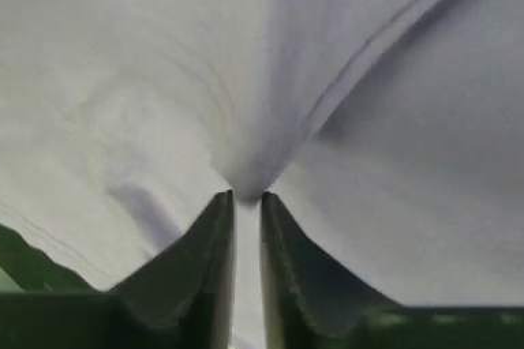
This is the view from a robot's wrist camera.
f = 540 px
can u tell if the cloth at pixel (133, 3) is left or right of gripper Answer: left
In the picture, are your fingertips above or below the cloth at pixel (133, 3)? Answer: below
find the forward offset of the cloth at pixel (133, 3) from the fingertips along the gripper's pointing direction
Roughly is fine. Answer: approximately 7 cm
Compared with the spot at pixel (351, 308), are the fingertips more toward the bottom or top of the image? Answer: top
